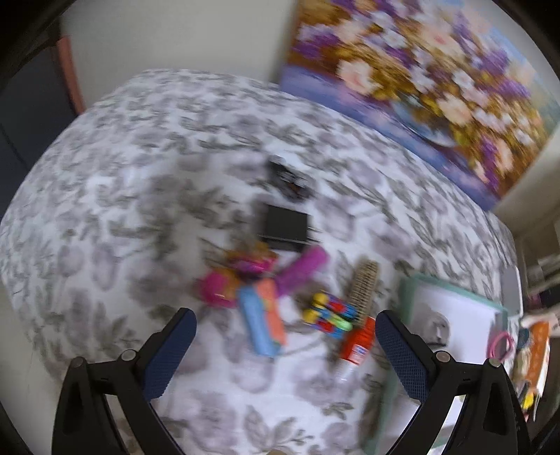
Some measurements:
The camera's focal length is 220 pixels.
If this photo were mirrored horizontally, which would appear on the left, the blue-and-orange toy or the comb? Format: JSON Answer: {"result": "the comb"}
Wiping the photo from its right edge toward its left edge, which gets reached sooner, the blue-and-orange toy or the red-capped glue bottle at 357,345? Format: JSON Answer: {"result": "the red-capped glue bottle"}
